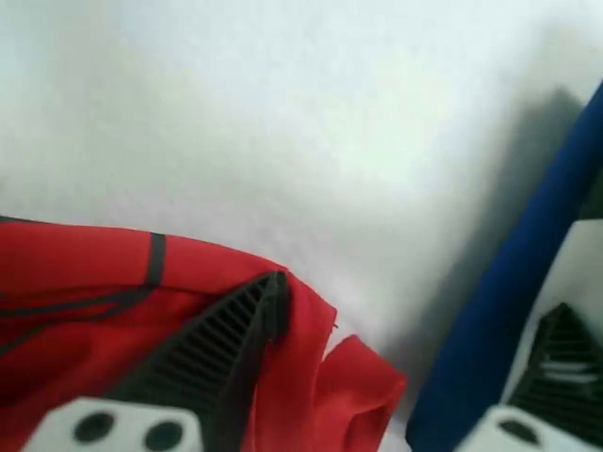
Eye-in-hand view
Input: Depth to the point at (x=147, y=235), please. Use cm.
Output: 12.3 cm
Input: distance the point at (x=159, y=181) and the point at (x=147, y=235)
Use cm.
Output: 1.8 cm
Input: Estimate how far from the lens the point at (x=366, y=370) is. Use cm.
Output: 12.9 cm
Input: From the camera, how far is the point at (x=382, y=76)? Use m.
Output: 0.130 m
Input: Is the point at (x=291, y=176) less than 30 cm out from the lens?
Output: yes
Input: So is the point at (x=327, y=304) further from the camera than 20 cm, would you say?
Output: no
